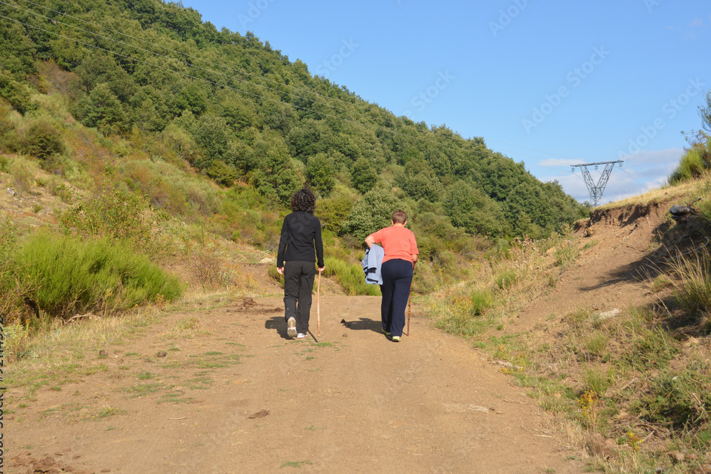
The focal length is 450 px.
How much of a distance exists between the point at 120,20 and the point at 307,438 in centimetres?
7022

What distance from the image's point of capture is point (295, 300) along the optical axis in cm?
757

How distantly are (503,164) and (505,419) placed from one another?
7975cm

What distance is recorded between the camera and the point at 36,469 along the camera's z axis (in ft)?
9.41

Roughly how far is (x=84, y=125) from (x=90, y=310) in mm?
37945

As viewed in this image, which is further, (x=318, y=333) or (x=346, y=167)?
(x=346, y=167)

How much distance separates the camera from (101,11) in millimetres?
59976

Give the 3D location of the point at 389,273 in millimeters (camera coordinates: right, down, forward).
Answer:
(587, 623, 7599)

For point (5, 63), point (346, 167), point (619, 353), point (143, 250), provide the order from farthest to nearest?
point (346, 167) → point (5, 63) → point (143, 250) → point (619, 353)

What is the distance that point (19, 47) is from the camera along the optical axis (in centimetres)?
4177

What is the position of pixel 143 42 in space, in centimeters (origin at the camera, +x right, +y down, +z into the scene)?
(-2637, -2422, 5553)

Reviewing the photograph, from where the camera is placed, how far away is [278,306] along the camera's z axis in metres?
11.9

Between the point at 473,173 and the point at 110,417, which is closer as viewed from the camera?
the point at 110,417

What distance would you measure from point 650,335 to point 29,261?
9145 mm

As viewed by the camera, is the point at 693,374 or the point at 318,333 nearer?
the point at 693,374

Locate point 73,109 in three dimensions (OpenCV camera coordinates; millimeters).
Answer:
(-25627, -11639, 40622)

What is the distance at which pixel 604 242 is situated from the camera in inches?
411

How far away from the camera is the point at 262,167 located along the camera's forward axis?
48514 millimetres

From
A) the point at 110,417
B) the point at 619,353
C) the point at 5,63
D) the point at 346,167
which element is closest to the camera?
the point at 110,417

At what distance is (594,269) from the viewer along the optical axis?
9408 mm

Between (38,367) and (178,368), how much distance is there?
150 centimetres

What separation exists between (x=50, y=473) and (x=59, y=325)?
214 inches

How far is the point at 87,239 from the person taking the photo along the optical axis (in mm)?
10004
